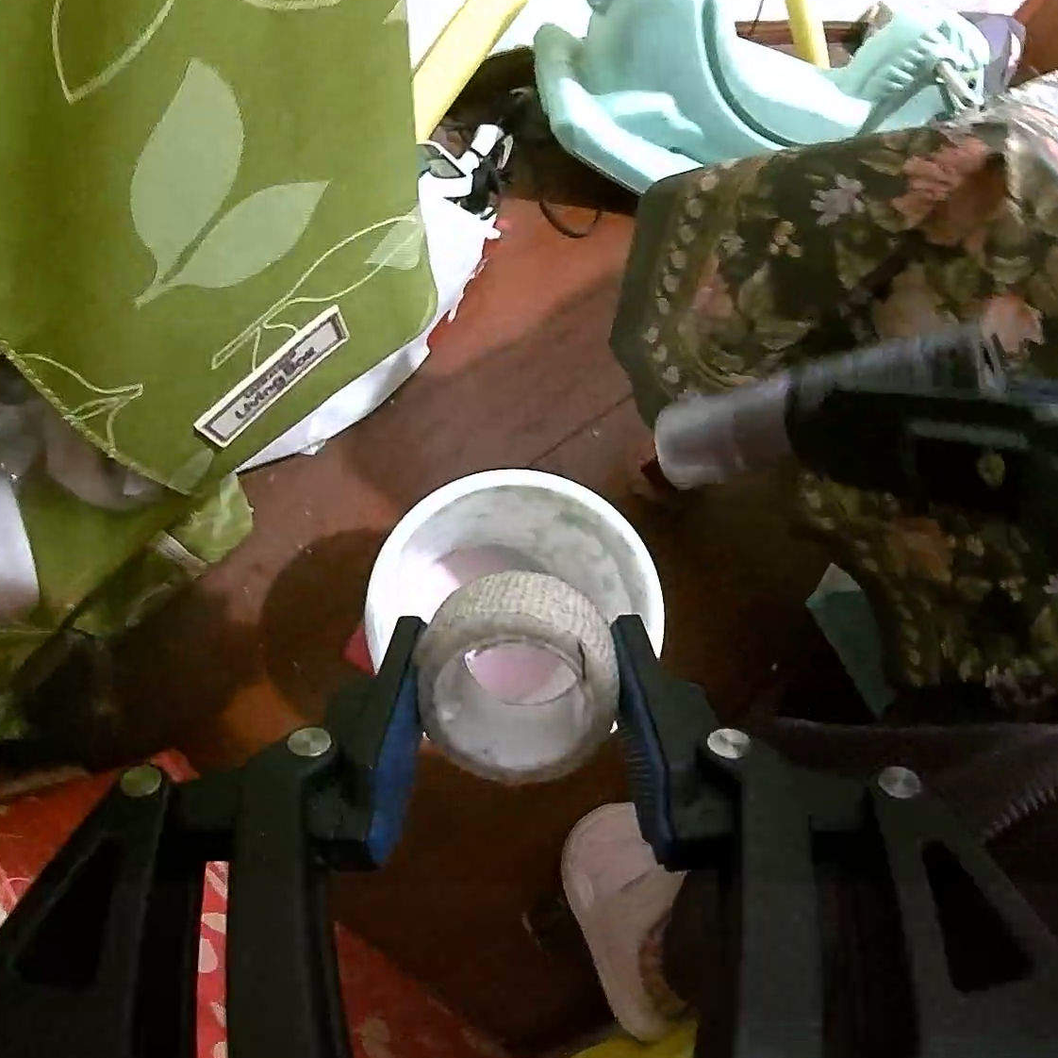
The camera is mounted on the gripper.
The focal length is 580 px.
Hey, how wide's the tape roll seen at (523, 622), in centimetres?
Close to 3.5cm.
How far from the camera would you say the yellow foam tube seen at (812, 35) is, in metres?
Around 0.722m.
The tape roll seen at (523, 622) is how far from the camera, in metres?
0.096m.
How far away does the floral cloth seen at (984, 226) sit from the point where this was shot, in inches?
Estimated at 6.5in.
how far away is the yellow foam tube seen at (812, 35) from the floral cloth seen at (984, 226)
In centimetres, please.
I get 98.0cm.
